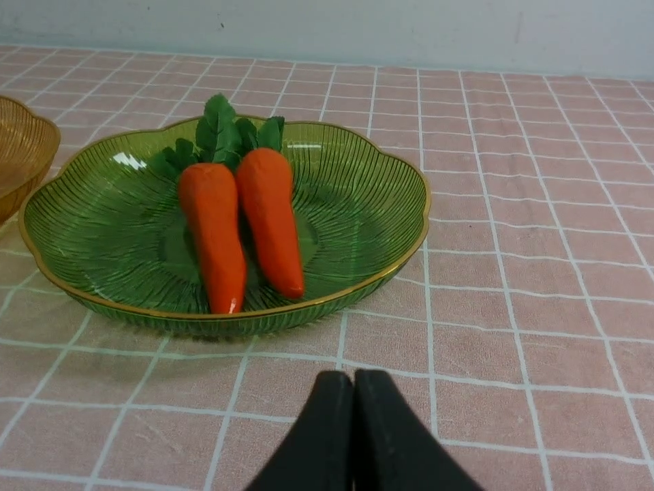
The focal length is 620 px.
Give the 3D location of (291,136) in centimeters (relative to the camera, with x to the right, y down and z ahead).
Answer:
(-2.7, -8.4, 48.2)

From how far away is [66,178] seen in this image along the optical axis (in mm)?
405

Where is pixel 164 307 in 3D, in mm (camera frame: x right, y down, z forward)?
(-94, 36, 357)

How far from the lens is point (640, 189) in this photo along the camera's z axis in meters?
0.495

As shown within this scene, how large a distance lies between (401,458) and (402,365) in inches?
9.75

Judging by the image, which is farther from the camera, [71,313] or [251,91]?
[251,91]

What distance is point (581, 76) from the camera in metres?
0.732

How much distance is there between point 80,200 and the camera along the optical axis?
409 mm

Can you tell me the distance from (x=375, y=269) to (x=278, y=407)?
0.118 metres

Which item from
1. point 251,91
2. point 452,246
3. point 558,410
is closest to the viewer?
point 558,410

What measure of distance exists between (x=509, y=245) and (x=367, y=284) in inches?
5.85

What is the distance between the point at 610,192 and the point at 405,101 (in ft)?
0.785

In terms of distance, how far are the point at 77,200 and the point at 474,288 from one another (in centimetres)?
26.1

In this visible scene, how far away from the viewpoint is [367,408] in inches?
3.85

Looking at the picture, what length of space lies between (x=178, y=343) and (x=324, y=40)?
51.1 centimetres

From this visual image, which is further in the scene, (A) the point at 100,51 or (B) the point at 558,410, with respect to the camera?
(A) the point at 100,51

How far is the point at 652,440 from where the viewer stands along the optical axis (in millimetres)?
288

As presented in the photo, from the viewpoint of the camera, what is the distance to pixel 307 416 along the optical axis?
0.095 metres

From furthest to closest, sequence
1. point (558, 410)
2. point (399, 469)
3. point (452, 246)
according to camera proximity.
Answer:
point (452, 246), point (558, 410), point (399, 469)

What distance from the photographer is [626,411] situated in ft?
0.993

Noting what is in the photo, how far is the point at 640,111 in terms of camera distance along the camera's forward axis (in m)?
0.640

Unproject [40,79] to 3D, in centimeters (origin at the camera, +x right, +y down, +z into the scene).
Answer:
(-31.1, -18.0, 68.1)

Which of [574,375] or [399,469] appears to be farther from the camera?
[574,375]
